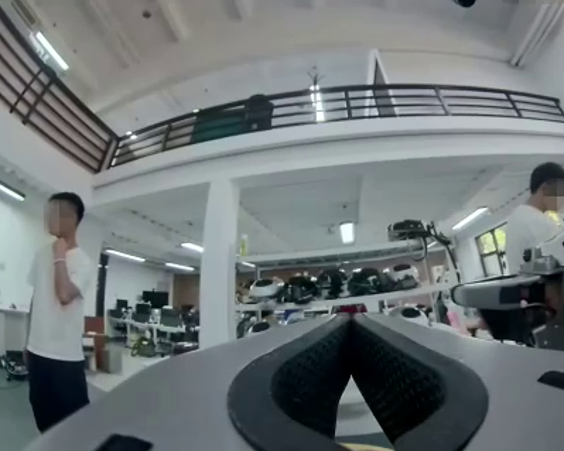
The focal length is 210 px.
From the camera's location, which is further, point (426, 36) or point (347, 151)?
point (426, 36)

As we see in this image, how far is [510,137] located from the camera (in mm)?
1458

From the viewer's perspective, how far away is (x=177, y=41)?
4.187 metres

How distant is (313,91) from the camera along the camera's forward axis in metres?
2.633

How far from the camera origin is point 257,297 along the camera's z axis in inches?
76.93

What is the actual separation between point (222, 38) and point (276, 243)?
16.084 ft

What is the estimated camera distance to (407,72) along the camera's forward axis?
2600 millimetres

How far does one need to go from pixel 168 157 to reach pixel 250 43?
292.1 cm

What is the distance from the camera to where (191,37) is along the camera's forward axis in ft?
13.436

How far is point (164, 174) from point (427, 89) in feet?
12.328

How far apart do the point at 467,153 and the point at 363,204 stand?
6.072 feet

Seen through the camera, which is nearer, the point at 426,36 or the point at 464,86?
the point at 464,86

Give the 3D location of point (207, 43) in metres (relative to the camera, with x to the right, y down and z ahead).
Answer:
(-1.895, -3.863, 3.839)

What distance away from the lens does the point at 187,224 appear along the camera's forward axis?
14.475ft

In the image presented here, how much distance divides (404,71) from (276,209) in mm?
3294

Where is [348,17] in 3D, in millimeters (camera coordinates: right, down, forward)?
(1040, -4196, 3026)

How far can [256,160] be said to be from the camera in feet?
7.396

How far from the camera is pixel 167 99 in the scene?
5736 millimetres

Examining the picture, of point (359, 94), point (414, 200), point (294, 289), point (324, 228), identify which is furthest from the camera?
point (324, 228)

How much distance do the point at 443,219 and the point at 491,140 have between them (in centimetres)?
300.9

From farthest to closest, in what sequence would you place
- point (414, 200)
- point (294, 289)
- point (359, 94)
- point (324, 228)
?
point (324, 228)
point (414, 200)
point (359, 94)
point (294, 289)

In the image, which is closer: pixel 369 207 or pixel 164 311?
pixel 369 207

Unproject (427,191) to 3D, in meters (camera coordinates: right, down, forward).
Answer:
(2.367, -0.548, 2.919)
